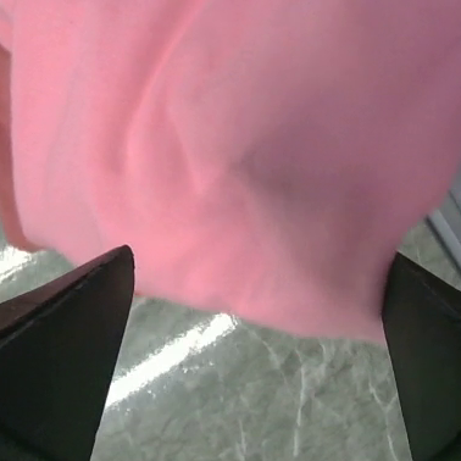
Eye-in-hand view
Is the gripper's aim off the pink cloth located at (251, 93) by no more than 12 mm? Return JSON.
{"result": false}
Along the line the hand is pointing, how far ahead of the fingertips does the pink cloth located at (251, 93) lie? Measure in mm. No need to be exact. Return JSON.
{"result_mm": 50}
